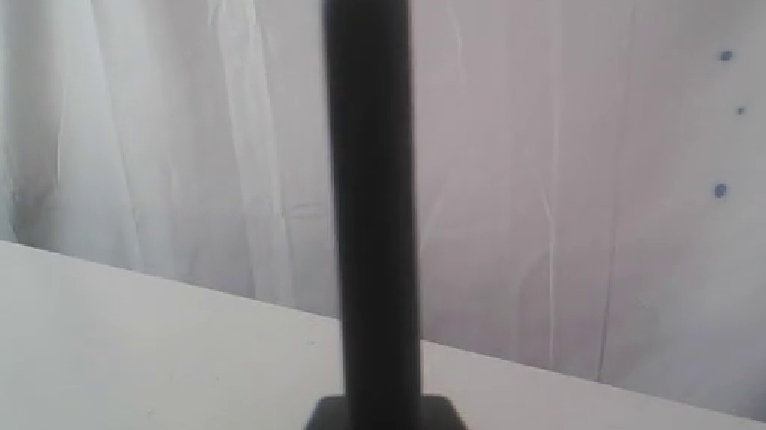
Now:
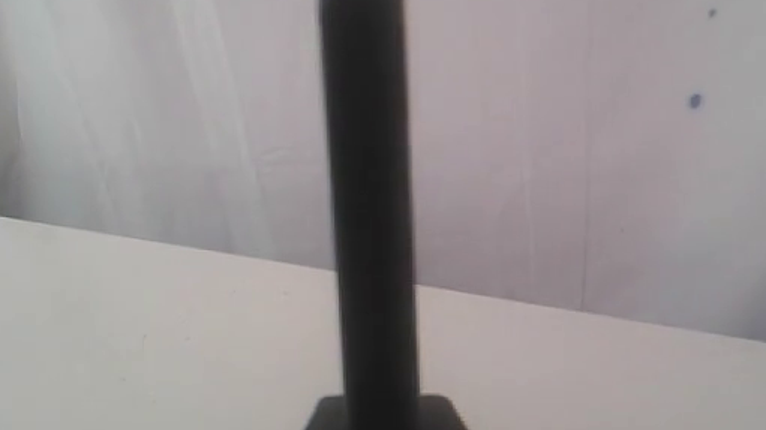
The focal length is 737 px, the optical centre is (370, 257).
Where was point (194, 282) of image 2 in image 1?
[220, 325]
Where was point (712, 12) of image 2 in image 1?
[740, 111]
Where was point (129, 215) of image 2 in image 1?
[155, 256]
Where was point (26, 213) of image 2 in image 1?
[54, 247]
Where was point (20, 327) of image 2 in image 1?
[48, 354]
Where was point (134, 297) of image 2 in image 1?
[161, 334]
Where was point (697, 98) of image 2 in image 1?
[722, 187]
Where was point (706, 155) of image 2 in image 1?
[727, 242]
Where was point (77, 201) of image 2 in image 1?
[105, 239]
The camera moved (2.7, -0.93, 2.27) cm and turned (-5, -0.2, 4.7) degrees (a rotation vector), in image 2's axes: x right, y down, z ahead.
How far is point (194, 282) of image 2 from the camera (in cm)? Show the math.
Same point in image 1: (220, 325)
Lens distortion: small
Corrected for the turn = (220, 325) rotated by (5, 0.2, -4.7) degrees = (227, 272)
Shift in x = 227 - 194 = 33 px
Pixels from centre = 227 - 370 = -143 px
Depth = (focal length · move right - pixels from centre · move ahead) / shift = (737 · 2.7 - (-143) · 2.27) / 33 = (1989.9 - (-324.61)) / 33 = 2314.51 / 33 = 70.1 cm
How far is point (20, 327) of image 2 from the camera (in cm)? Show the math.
Same point in image 1: (48, 354)
Lens distortion: small
Corrected for the turn = (48, 354) rotated by (5, 0.2, -4.7) degrees = (60, 315)
Shift in x = 60 - 20 = 40 px
Pixels from centre = 60 - 370 = -310 px
Depth = (focal length · move right - pixels from centre · move ahead) / shift = (737 · 2.7 - (-310) · 2.27) / 40 = (1989.9 - (-703.7)) / 40 = 2693.6 / 40 = 67.3 cm
